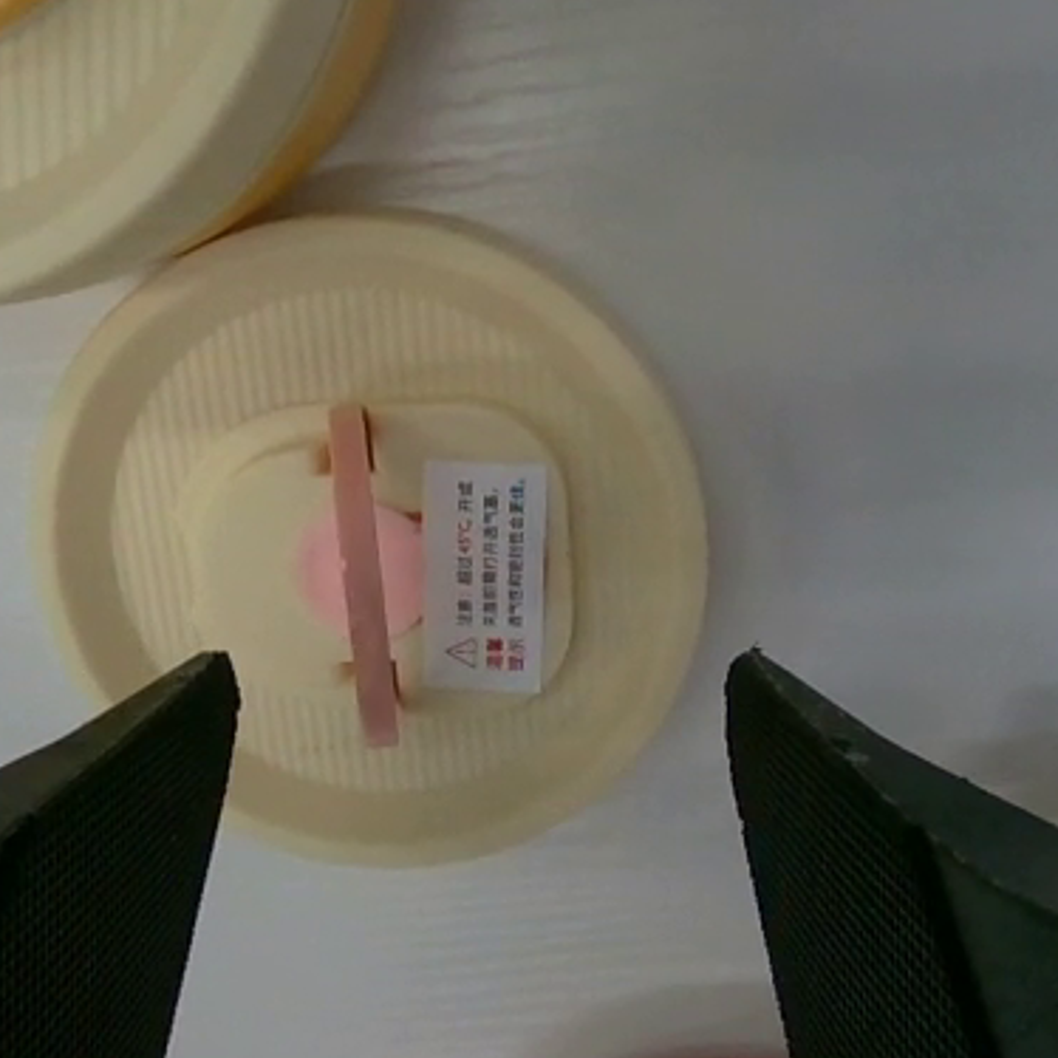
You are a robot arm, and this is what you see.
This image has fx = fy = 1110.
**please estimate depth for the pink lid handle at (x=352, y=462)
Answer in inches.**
About 7.1in.

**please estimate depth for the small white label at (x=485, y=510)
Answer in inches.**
About 7.1in.

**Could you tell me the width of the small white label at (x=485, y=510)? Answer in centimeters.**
About 1.9cm.

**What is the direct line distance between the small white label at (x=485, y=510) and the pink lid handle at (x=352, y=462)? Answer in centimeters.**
About 2.3cm.

